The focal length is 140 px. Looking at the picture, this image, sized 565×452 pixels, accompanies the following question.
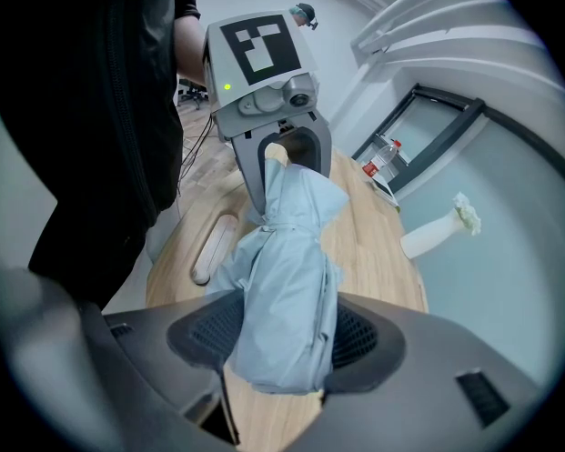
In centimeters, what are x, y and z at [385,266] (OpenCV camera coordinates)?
(29.6, 12.0, 32.8)

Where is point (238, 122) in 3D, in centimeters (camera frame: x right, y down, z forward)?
(-4.2, -9.9, 10.8)

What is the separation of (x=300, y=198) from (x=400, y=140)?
1778 millimetres

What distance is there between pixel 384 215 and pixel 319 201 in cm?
53.6

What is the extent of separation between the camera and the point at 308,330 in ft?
0.243

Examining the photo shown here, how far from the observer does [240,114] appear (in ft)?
0.343

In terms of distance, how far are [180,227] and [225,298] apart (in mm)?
145

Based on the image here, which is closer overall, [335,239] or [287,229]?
[287,229]

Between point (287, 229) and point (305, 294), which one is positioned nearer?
point (305, 294)

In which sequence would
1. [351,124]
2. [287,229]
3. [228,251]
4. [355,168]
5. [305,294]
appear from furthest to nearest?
[351,124], [355,168], [228,251], [287,229], [305,294]

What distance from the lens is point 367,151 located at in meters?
1.509

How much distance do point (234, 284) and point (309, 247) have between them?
0.073 metres

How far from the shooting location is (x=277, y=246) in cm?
11.5

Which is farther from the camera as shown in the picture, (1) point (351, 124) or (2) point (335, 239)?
(1) point (351, 124)

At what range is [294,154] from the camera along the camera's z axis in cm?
18.7

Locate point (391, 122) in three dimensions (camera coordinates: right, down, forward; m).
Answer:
(1.315, -1.251, 1.113)

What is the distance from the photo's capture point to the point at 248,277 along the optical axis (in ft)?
0.372

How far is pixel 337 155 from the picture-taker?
60.0cm

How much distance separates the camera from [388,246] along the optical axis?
39.7 centimetres

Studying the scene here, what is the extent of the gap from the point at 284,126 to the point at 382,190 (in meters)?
0.678

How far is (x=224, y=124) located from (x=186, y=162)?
4.839 ft

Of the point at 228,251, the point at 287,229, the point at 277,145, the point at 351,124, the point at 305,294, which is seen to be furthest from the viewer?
the point at 351,124

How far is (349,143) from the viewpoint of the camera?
155.3cm
